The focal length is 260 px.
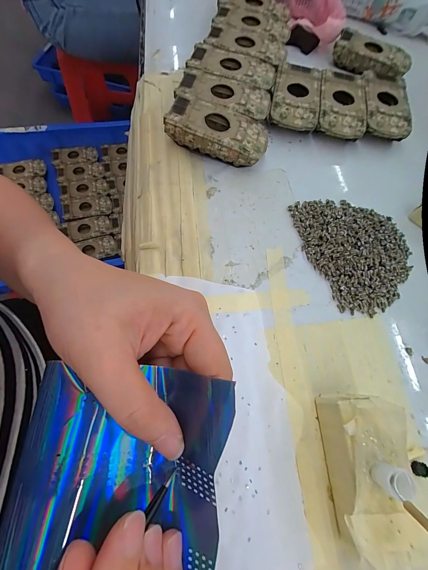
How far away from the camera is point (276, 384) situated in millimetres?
189

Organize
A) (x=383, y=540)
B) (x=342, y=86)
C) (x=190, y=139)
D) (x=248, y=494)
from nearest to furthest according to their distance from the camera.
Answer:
(x=383, y=540), (x=248, y=494), (x=190, y=139), (x=342, y=86)

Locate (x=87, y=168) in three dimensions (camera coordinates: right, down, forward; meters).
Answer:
(-0.290, -0.268, 0.601)

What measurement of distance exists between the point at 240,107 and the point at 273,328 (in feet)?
0.736

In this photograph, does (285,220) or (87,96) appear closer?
(285,220)

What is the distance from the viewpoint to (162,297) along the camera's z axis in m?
0.132

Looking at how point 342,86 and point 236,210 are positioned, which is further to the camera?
point 342,86

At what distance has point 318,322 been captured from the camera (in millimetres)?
212

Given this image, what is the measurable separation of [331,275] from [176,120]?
19.6 cm

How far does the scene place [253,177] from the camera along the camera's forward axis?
0.872ft

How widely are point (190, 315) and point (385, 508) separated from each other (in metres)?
0.145

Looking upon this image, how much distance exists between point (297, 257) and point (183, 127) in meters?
0.158

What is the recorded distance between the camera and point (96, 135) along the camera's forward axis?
60.6cm

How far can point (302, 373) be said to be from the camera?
0.194 m

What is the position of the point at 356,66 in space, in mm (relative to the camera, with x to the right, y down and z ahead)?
(183, -281, 338)

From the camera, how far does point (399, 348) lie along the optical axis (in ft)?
0.681

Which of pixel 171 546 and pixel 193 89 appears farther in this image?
pixel 193 89

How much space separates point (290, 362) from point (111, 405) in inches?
5.17

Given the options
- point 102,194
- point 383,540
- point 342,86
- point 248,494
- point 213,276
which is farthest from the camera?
point 102,194

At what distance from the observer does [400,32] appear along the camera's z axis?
1.298ft

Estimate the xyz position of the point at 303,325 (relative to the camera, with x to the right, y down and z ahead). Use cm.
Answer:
(7.1, 3.2, 20.9)

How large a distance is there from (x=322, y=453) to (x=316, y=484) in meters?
0.018

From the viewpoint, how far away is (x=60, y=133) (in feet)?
1.934
